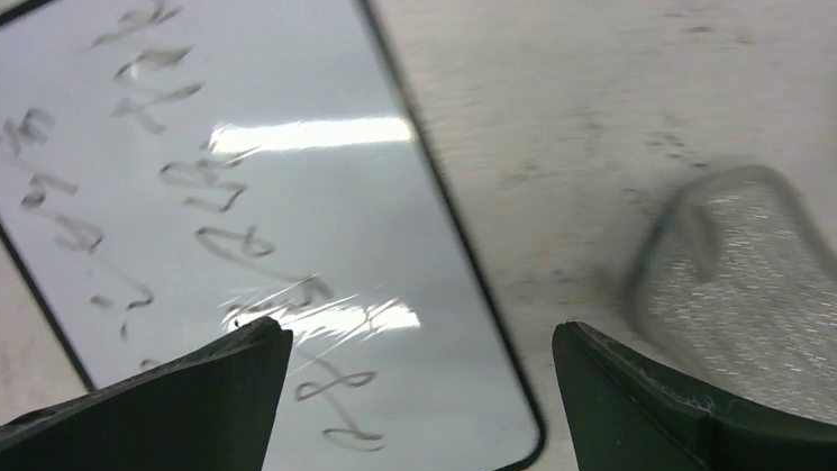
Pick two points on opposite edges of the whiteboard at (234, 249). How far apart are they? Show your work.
Physical size: about 21.1 cm
Edge pixels: (53, 325), (430, 169)
Apparent size = sqrt((430 - 53)^2 + (325 - 169)^2) = 408 px
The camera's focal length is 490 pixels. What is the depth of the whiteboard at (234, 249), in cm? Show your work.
Distance from the camera = focal length * physical size / apparent size = 490 * 21.1 / 408 = 25.3 cm
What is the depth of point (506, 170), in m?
0.230
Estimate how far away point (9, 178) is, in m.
0.239
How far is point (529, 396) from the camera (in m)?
0.248
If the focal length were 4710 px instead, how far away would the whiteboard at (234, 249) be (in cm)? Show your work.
Distance from the camera = focal length * physical size / apparent size = 4710 * 21.1 / 408 = 243.6 cm
